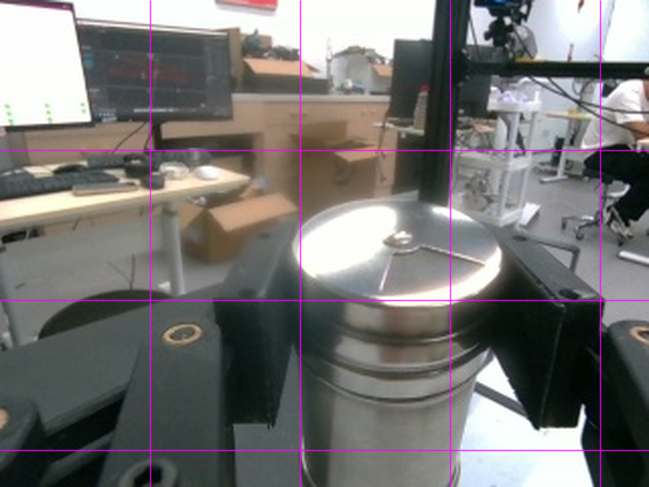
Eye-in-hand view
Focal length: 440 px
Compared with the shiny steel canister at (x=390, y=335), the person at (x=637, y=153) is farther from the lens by 2.55 m.
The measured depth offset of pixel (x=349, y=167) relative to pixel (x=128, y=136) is 0.57 m.
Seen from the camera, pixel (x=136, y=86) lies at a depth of 1.56 m.
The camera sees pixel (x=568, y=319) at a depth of 0.07 m.
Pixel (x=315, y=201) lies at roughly 2.91 m from the camera.
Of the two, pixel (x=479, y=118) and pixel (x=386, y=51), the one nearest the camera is pixel (x=479, y=118).
